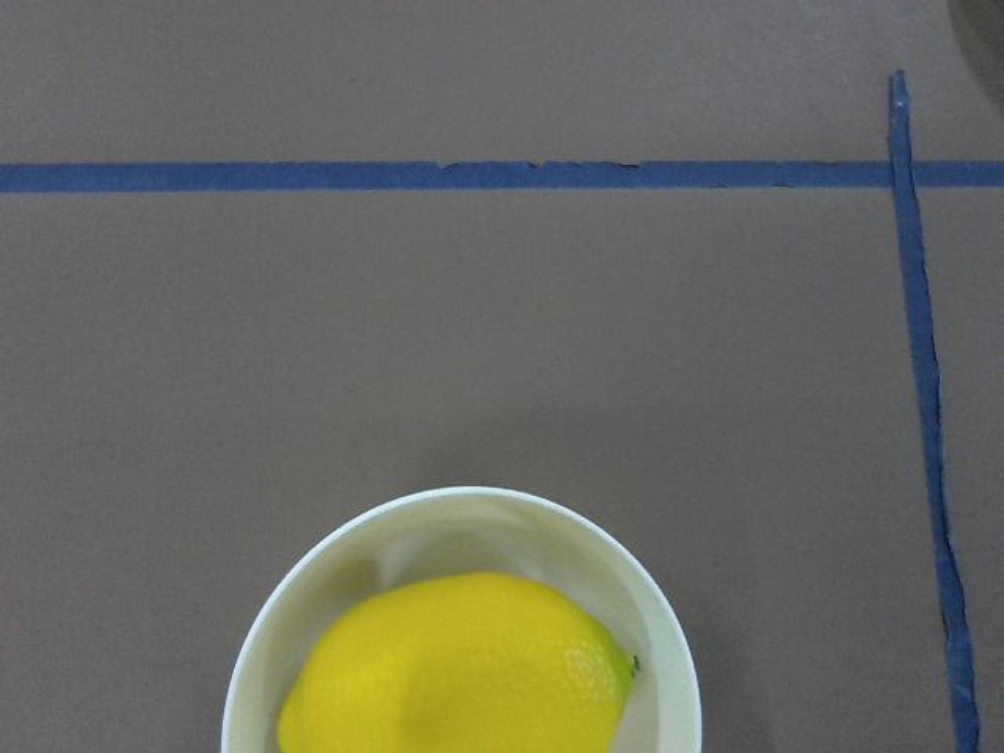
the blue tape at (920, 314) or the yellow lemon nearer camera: yellow lemon
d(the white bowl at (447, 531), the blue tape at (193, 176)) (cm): 15
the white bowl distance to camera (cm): 21
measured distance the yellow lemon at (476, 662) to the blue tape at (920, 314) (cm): 20
